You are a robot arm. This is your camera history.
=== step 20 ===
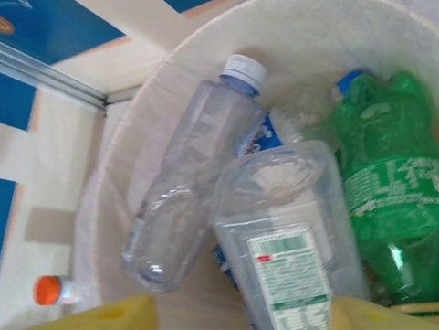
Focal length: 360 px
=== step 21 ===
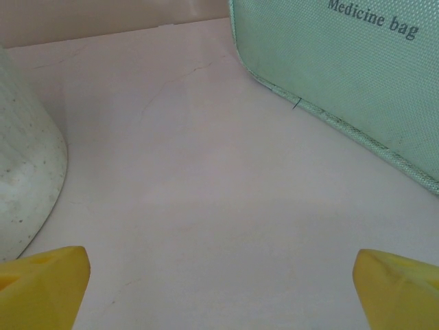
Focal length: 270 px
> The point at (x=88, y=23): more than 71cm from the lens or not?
Nope
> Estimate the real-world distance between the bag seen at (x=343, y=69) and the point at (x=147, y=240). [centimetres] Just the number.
16.9
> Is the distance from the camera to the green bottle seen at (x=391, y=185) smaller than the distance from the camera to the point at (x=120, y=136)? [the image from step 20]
Yep
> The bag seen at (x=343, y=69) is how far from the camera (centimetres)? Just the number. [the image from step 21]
17.4
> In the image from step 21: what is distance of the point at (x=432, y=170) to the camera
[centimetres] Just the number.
16.4
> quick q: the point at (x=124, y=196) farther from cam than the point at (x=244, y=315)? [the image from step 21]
Yep
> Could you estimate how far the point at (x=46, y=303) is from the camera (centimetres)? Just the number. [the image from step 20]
63.3
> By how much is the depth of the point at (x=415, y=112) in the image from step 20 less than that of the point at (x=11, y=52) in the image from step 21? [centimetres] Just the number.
16.8
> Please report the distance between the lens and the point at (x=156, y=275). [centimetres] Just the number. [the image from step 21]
16.0
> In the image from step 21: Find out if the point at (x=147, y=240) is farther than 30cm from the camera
Nope
